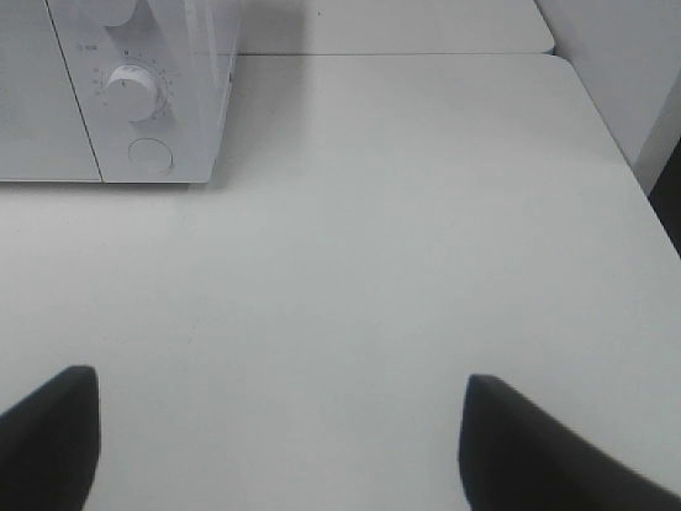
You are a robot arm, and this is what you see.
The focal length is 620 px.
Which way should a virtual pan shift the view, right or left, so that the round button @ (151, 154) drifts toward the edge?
Right.
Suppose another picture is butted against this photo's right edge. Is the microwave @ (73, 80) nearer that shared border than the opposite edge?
No.
